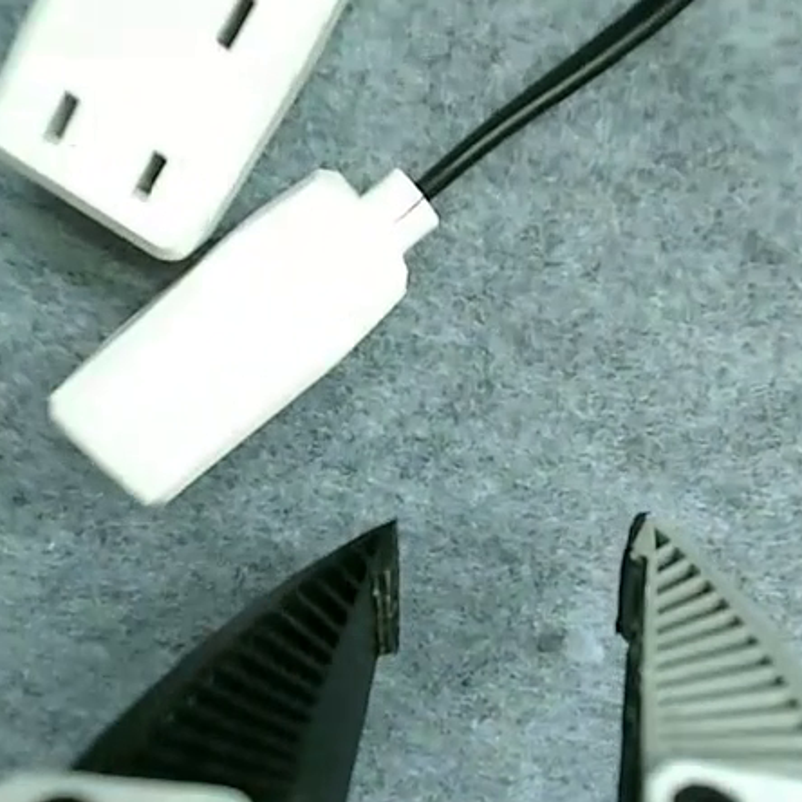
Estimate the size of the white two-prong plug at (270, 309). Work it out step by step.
Physical span ≈ 5.5 cm
Edges: (96, 462), (413, 185)
Span in the image = √((413 - 96)² + (462 - 185)²) = 421 px
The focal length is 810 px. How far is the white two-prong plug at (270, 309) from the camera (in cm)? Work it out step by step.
Depth = focal length · physical span / span in the image = 810 · 5.5 / 421 = 10.6 cm
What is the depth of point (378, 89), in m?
0.117
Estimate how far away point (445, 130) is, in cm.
12.0
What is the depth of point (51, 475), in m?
0.146
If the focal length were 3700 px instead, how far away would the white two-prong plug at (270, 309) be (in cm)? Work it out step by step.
Depth = focal length · physical span / span in the image = 3700 · 5.5 / 421 = 48.3 cm
